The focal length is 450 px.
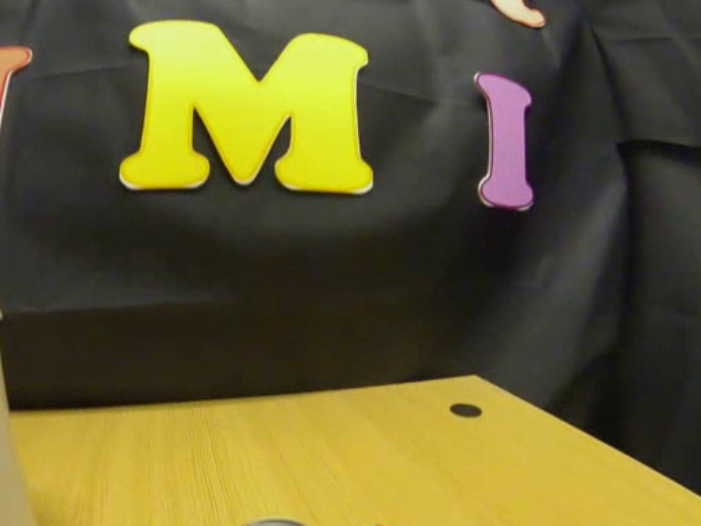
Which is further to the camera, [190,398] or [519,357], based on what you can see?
[519,357]

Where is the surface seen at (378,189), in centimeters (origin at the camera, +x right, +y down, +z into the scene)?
(4.2, -12.2, 63.1)

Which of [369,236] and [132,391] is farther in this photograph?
[369,236]

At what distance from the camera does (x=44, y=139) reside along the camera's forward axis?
1.415 feet

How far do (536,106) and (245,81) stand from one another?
1.738 ft

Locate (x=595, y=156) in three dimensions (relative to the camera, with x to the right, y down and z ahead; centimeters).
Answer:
(50.8, -27.6, 78.9)

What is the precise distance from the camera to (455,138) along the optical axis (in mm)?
683

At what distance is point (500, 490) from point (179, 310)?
45.8 cm

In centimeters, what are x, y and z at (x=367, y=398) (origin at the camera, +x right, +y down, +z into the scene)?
(3.0, 23.3, 64.6)

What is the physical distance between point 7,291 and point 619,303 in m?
1.040

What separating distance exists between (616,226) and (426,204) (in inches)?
17.51

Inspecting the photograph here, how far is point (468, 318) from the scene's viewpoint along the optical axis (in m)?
0.739

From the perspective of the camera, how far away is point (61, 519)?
0.269m

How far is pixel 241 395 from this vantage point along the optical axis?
595 mm

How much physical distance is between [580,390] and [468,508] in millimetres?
595

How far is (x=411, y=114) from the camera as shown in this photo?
661mm

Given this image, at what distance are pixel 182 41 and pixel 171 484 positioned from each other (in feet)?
2.036

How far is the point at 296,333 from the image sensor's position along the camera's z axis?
1.987ft

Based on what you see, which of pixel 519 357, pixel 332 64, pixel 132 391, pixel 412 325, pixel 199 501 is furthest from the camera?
pixel 519 357

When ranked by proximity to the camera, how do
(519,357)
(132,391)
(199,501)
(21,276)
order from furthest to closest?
(519,357) → (132,391) → (21,276) → (199,501)

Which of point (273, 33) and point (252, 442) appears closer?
point (252, 442)

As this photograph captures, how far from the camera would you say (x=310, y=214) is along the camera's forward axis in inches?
22.97

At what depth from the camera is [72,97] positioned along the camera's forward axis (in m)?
0.444
